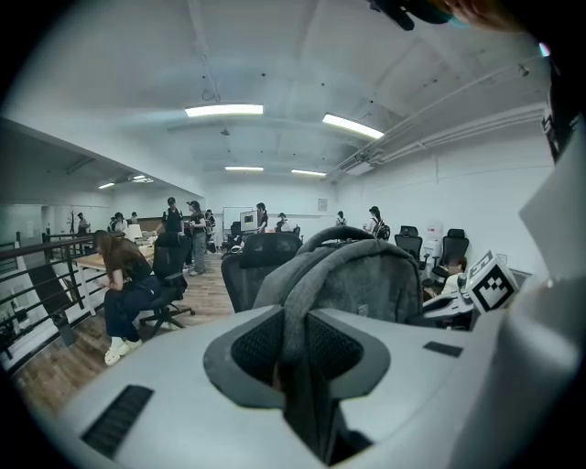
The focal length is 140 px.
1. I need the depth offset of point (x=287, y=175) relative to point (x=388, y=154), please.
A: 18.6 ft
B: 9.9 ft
B: 9.9 ft
